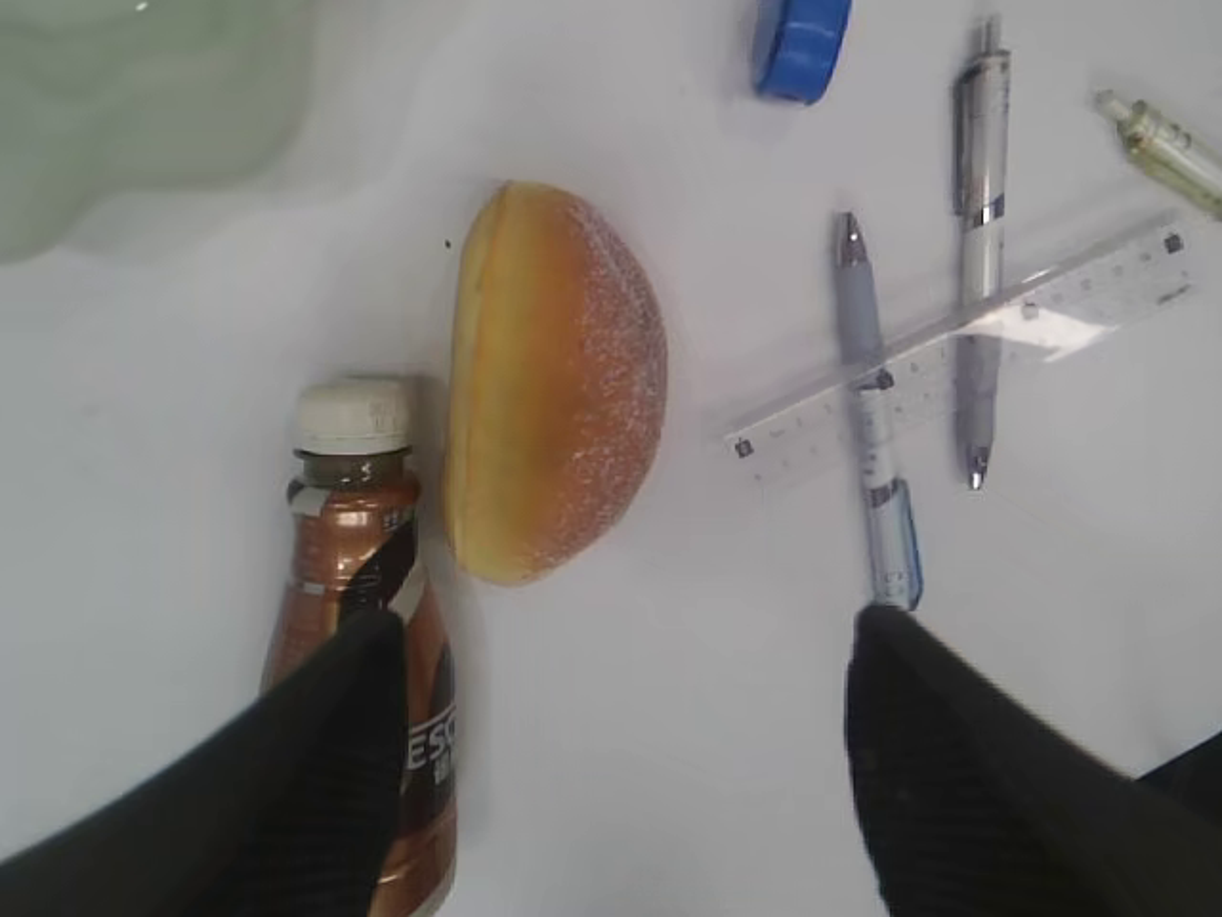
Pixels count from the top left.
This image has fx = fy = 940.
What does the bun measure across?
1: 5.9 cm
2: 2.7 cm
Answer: 1
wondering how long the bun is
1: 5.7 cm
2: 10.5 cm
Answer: 2
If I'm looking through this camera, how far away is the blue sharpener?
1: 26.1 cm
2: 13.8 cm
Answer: 1
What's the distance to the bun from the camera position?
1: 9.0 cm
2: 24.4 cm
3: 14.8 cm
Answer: 2
